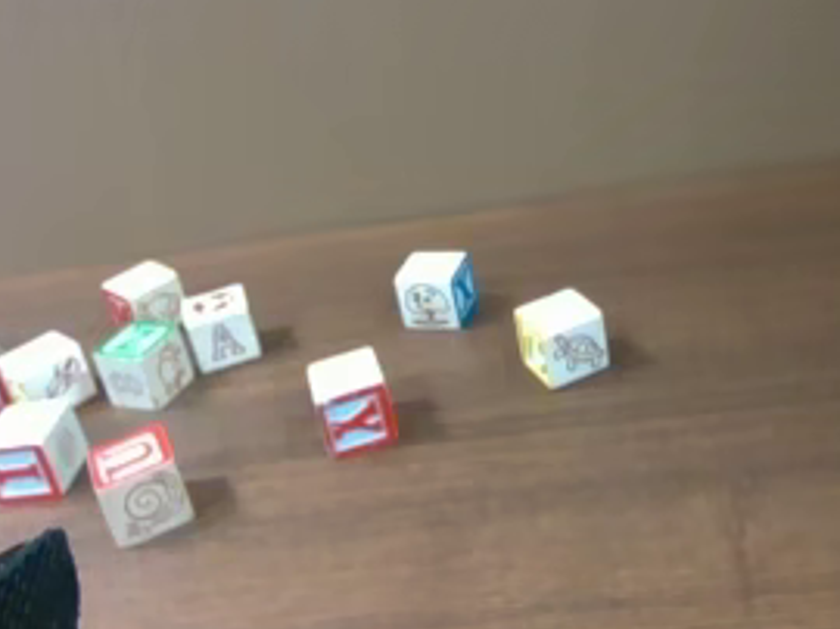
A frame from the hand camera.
**Question:** Determine whether the pale cube @ <561, 331> is wider than 20mm. True or false?
**Answer:** True

**Question:** I need the actual distance from the pale cube @ <561, 331> to the top cube @ <437, 272>, not the on-screen one. (in mm)
**Answer:** Approximately 89mm

